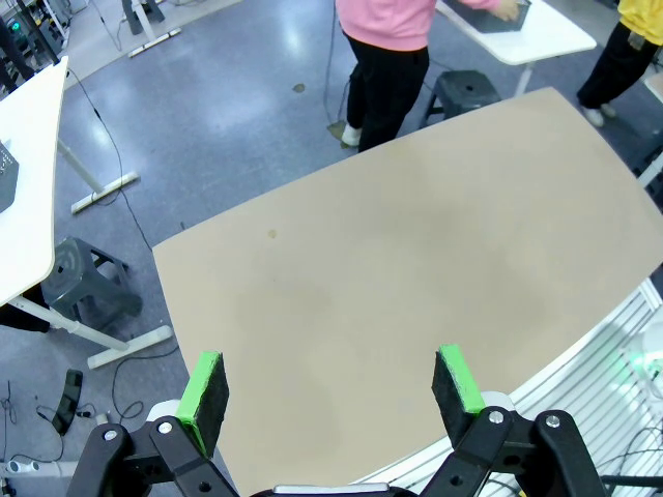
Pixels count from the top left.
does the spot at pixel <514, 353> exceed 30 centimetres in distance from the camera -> Yes.
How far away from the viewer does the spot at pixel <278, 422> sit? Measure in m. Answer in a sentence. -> The camera is separated from the spot at pixel <278, 422> by 0.612 metres.
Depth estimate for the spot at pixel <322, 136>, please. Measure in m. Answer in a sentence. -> The spot at pixel <322, 136> appears at a camera distance of 2.023 metres.
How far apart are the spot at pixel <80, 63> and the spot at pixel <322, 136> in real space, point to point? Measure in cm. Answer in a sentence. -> Taking depth into account, the spot at pixel <80, 63> and the spot at pixel <322, 136> are 264.9 centimetres apart.
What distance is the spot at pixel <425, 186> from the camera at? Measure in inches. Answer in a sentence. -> From the lens, the spot at pixel <425, 186> is about 31.2 inches away.
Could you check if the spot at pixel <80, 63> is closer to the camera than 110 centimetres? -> No.
